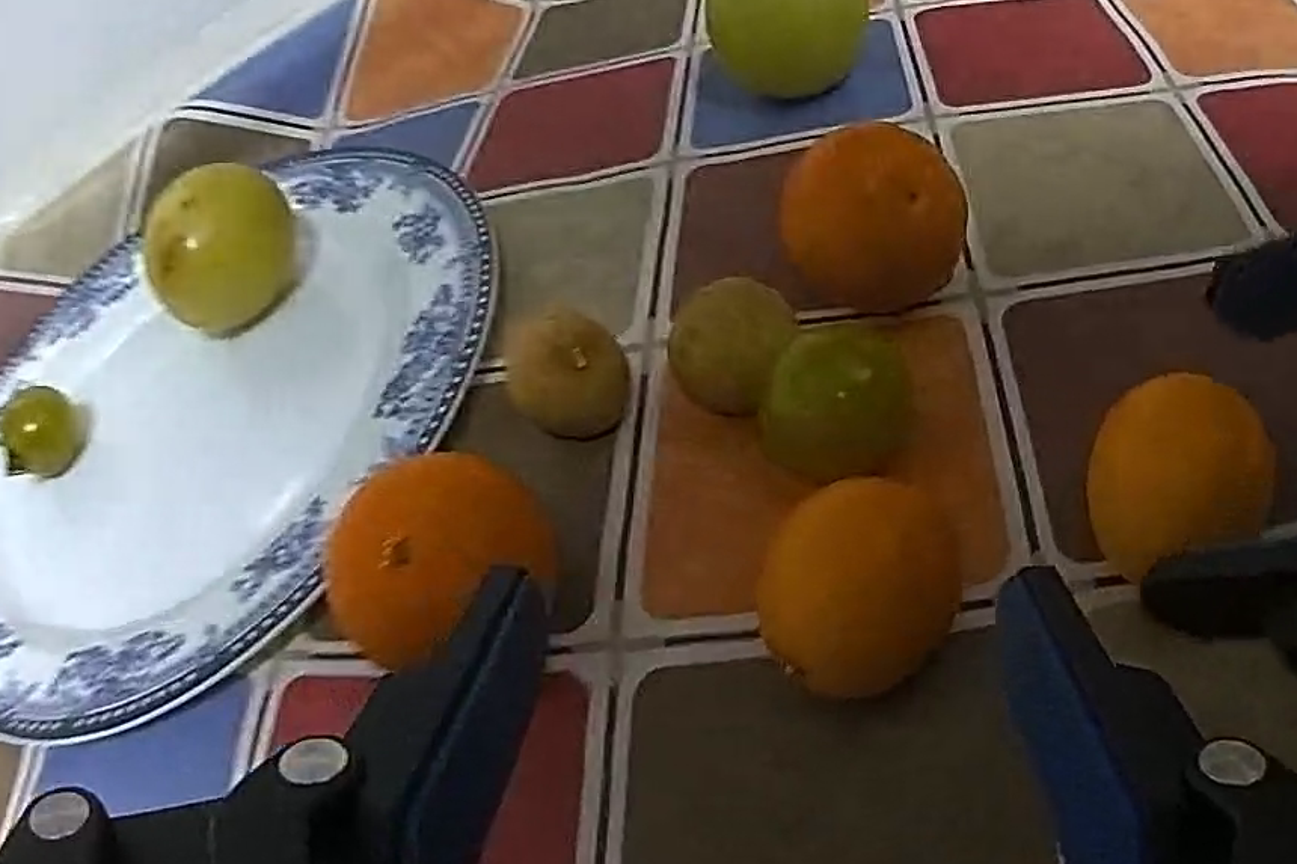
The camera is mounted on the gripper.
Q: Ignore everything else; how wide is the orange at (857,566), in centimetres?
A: approximately 3 centimetres
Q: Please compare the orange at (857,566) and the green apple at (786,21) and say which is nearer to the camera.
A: the orange
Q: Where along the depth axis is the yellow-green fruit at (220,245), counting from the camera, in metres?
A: approximately 0.23 metres
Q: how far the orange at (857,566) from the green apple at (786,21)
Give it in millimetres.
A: approximately 173 millimetres
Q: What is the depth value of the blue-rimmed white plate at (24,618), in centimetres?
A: approximately 18 centimetres
